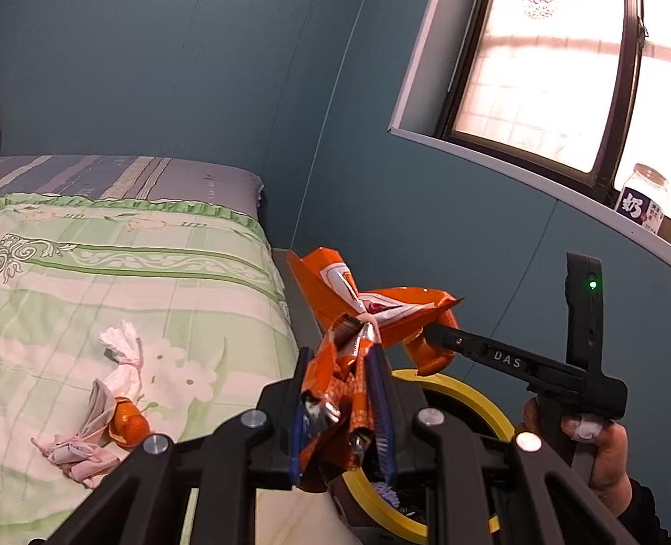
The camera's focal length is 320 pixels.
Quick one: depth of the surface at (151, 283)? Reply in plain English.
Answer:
The estimated depth of the surface at (151, 283) from the camera is 50.9 centimeters.
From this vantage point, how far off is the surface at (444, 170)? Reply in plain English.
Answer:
The z-distance from the camera to the surface at (444, 170) is 71.4 centimeters.
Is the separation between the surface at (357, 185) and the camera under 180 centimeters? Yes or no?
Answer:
yes
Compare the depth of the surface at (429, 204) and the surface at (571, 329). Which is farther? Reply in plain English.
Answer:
For the surface at (429, 204) versus the surface at (571, 329), the deeper object is the surface at (429, 204).
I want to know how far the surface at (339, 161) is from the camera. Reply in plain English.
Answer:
The distance from the camera to the surface at (339, 161) is 139.5 centimeters.
